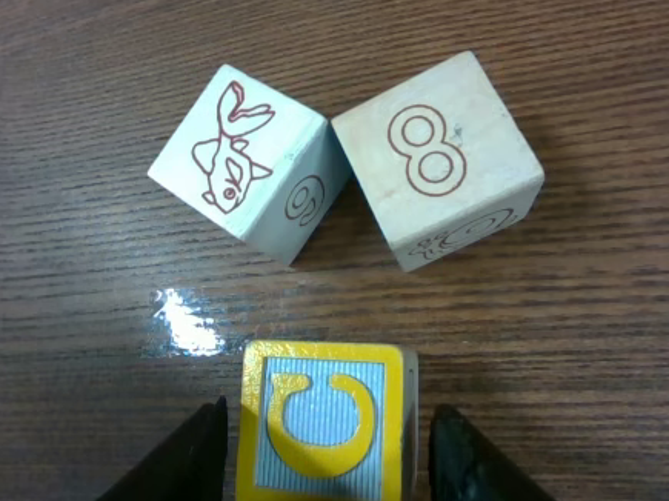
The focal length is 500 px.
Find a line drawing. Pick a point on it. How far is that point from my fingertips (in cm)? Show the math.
Where the fingertips would meet: at (326, 427), depth ≈ 9.5 cm
Line drawing: at (220, 155), depth ≈ 10.4 cm
Ahead = object depth − fingertip depth = 10.4 − 9.5 = 0.9 cm
Right of the fingertips ≈ -2.2 cm
Down from the fingertips ≈ -5.3 cm
Total distance = √(ahead² + right² + down²) = √(0.9² + (-2.2)² + (-5.3)²) = 5.8 cm
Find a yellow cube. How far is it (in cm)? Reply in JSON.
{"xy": [326, 460], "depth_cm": 8.2}
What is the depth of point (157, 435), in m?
0.12
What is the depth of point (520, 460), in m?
0.10
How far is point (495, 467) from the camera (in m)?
0.07
